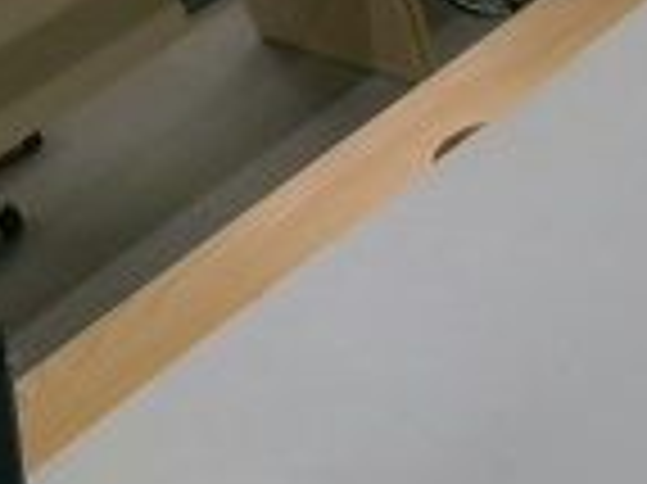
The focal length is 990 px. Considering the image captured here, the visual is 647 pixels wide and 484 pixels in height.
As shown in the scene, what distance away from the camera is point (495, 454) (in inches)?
12.89

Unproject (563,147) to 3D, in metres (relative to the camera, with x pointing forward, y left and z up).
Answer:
(0.449, -0.110, 0.043)

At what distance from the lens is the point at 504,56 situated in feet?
1.856

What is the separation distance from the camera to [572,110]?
1.536ft

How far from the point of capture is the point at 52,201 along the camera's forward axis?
6.375 feet

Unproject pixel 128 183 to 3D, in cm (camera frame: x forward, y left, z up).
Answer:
(188.5, 36.6, 10.9)

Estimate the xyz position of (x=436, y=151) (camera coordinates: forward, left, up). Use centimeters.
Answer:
(51.8, -6.0, 4.7)

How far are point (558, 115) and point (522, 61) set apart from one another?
0.095 meters

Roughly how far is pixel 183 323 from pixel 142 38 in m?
1.082

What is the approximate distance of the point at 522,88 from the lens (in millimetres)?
536

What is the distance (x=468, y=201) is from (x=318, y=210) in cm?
9.7

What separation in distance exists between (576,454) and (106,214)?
1592 mm

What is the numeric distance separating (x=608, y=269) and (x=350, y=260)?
0.115 metres

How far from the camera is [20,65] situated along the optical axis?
139.4 cm

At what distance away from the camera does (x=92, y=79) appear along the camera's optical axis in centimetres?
146.4

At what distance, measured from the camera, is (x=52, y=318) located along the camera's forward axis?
163.6cm

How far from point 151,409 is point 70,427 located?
0.062m

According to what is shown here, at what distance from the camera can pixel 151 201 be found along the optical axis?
5.936ft
